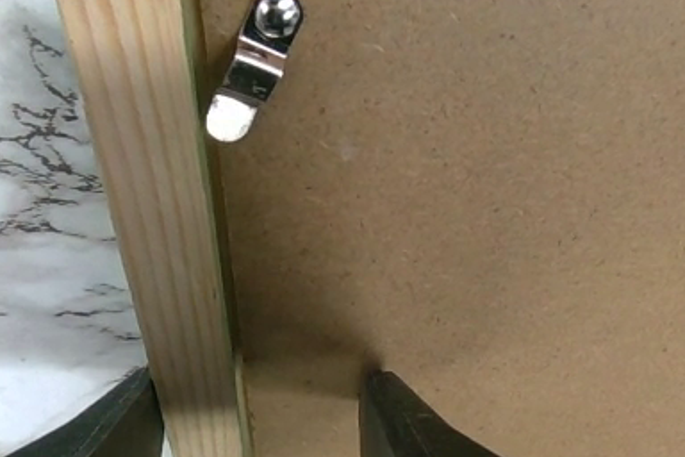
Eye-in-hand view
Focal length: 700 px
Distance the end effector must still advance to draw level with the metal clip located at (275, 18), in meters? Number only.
0.017

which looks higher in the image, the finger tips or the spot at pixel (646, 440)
The finger tips.

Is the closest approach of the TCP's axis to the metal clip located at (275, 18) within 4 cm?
No.

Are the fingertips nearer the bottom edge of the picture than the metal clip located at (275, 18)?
Yes.

